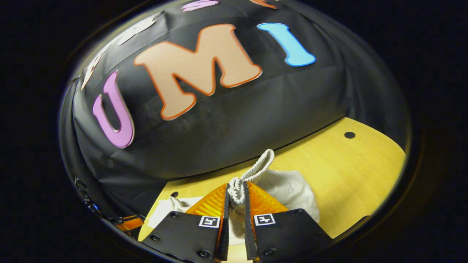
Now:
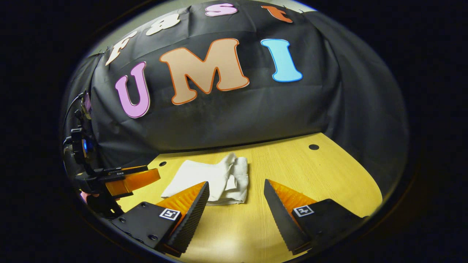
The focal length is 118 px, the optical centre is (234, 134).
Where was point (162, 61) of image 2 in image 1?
[138, 64]
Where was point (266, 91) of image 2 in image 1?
[285, 79]
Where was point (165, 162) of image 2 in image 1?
[176, 192]
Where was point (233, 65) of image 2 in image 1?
[236, 52]
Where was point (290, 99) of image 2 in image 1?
[312, 86]
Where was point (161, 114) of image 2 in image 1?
[152, 137]
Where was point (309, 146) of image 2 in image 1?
[345, 135]
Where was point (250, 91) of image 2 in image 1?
[265, 82]
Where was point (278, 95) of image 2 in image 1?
[299, 83]
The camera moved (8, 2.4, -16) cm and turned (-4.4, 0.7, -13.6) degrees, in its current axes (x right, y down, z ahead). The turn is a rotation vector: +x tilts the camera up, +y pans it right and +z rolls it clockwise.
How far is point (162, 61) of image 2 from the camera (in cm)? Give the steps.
Match in image 1: (138, 64)
Lens distortion: too large to triangulate
Depth by eye ≈ 37.0 cm
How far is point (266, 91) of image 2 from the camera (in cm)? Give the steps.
Match in image 1: (285, 79)
Lens distortion: too large to triangulate
Depth by eye ≈ 49.4 cm
